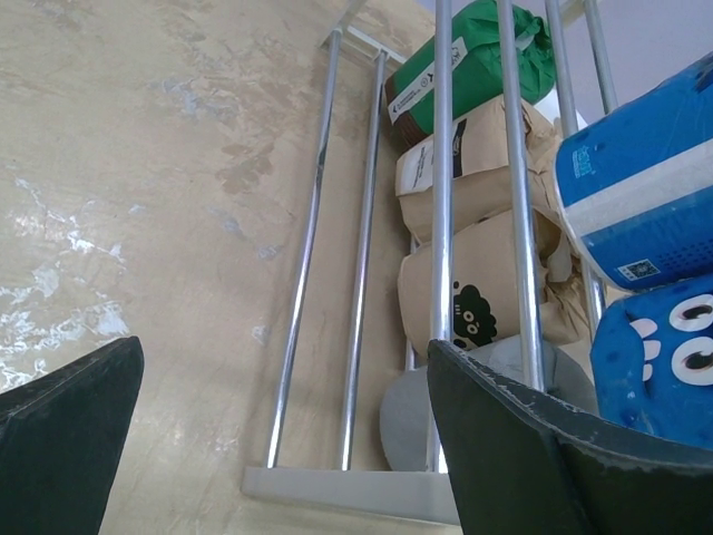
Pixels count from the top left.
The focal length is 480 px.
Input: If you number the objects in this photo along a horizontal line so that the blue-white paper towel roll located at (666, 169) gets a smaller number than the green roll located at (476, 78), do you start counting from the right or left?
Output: Right.
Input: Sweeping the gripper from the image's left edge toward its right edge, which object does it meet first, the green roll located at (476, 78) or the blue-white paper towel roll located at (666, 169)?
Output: The green roll.
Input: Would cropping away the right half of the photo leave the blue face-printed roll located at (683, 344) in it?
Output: No.
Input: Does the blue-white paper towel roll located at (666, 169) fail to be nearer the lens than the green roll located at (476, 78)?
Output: No.
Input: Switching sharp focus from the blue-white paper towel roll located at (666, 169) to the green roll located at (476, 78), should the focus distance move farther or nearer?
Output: Farther.
